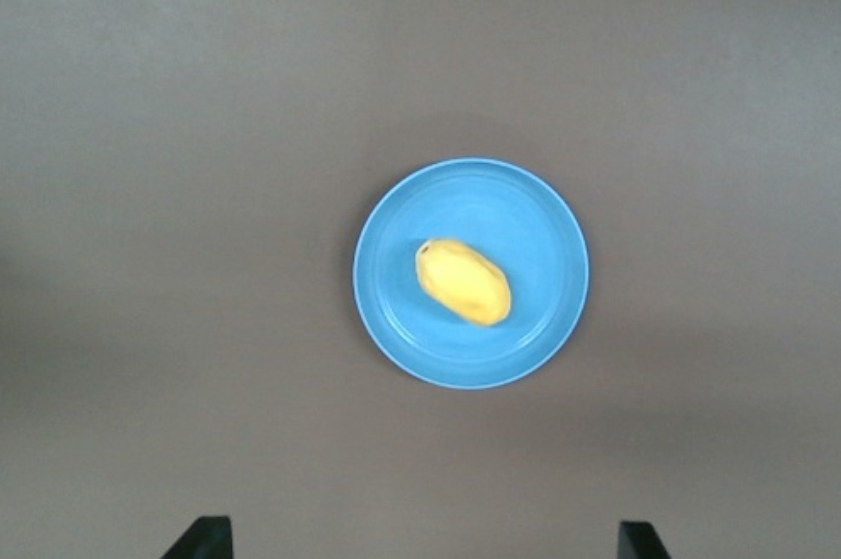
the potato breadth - 5.0 cm
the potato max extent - 8.7 cm
